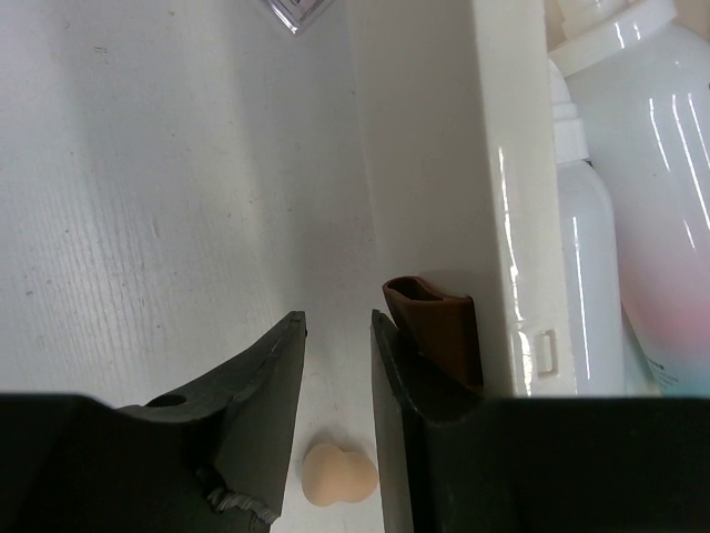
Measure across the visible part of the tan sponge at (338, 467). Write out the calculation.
Real size ≈ 3.8 cm
Edge pixels: (336, 443), (343, 502)
Apparent size = √((343 − 336)² + (502 − 443)²) = 59 px
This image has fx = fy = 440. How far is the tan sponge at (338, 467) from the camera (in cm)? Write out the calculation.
Distance = focal length × real size ÷ apparent size = 440 × 3.8 ÷ 59 = 28.3 cm
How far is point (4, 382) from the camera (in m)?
0.25
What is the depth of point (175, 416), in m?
0.06
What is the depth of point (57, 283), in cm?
25.1
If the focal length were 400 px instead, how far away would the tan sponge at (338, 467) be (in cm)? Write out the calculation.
Distance = focal length × real size ÷ apparent size = 400 × 3.8 ÷ 59 = 25.8 cm
